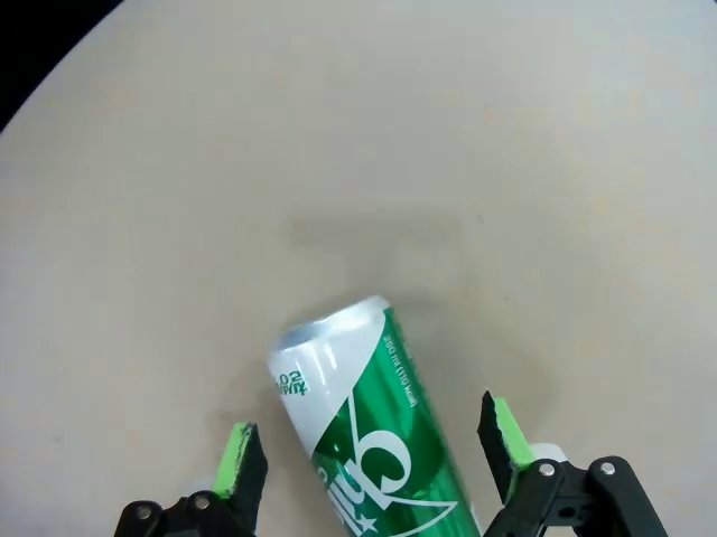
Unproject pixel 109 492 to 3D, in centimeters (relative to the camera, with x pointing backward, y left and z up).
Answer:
(-16.4, 13.2, -11.4)

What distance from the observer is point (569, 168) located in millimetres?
184

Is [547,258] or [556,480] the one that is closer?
[556,480]

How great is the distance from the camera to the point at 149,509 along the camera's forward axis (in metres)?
0.077

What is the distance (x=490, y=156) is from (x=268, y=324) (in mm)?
129

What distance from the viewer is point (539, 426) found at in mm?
174

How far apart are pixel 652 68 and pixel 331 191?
0.228 metres

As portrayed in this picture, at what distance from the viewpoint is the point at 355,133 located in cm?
18.1

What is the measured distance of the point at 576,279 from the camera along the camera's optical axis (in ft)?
0.589

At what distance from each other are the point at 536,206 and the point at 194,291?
0.164 m

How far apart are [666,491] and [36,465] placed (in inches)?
14.83

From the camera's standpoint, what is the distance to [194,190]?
177mm

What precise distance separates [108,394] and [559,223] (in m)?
0.237

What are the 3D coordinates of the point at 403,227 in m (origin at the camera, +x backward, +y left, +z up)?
(-0.179, -0.020, 0.021)

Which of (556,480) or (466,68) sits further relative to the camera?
(466,68)

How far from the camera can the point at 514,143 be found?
18.3cm

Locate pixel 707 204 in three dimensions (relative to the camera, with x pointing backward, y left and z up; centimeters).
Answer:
(-18.6, -22.0, 4.5)

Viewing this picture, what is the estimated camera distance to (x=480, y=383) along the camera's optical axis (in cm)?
17.5

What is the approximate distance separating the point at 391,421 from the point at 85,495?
180 millimetres

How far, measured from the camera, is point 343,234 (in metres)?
0.177
